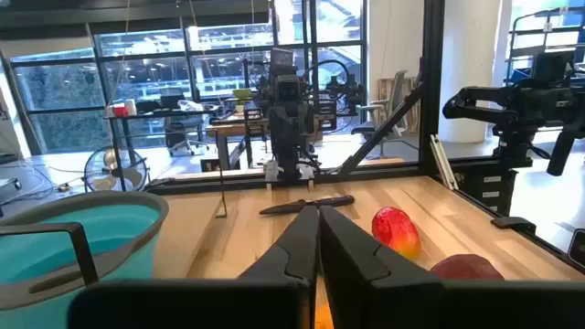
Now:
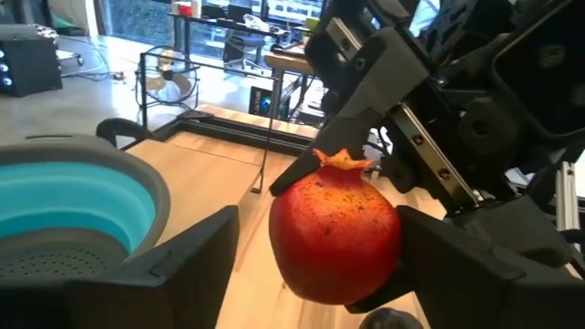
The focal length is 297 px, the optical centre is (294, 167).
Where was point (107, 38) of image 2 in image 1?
[42, 157]
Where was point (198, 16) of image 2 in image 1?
[135, 113]
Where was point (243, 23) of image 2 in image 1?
[178, 108]
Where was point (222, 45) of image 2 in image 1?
[162, 133]
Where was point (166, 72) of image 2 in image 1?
[115, 170]
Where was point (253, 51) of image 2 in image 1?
[194, 131]
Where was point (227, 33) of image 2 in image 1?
[165, 122]
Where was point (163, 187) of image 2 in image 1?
[163, 202]
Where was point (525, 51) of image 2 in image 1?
moved
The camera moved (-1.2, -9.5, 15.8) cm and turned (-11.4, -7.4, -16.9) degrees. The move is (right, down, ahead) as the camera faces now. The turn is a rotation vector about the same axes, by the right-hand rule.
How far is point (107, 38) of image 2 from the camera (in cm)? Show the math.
Same point in image 1: (42, 157)
Lens distortion: small
Corrected for the turn = (42, 157) rotated by (11.4, 7.4, 16.9) degrees = (112, 36)
Shift in x = 112 - 107 = 5 px, too small to triangulate
Estimated depth ≈ 401.3 cm
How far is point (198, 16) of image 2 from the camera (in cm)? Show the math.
Same point in image 1: (135, 113)
Lens distortion: small
Corrected for the turn = (135, 113) rotated by (11.4, 7.4, 16.9) degrees = (203, 14)
Shift in x = 203 - 198 = 5 px, too small to triangulate
Estimated depth ≈ 351.6 cm
